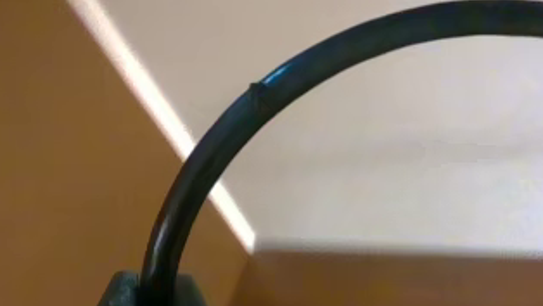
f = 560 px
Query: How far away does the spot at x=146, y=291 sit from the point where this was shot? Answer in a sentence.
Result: From the lens, the spot at x=146, y=291 is about 8.4 cm away.
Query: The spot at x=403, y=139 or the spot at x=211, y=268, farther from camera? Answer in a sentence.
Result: Between the spot at x=403, y=139 and the spot at x=211, y=268, the more distant from the lens is the spot at x=211, y=268.
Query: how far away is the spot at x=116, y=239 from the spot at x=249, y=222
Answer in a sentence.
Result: The distance separating the spot at x=249, y=222 and the spot at x=116, y=239 is roughly 19.3 cm.
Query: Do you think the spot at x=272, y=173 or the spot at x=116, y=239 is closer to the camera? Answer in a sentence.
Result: Of the spot at x=272, y=173 and the spot at x=116, y=239, the shallower in depth is the spot at x=116, y=239.
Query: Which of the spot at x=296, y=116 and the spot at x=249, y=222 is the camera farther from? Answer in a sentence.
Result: Of the spot at x=296, y=116 and the spot at x=249, y=222, the one farther from the camera is the spot at x=249, y=222.
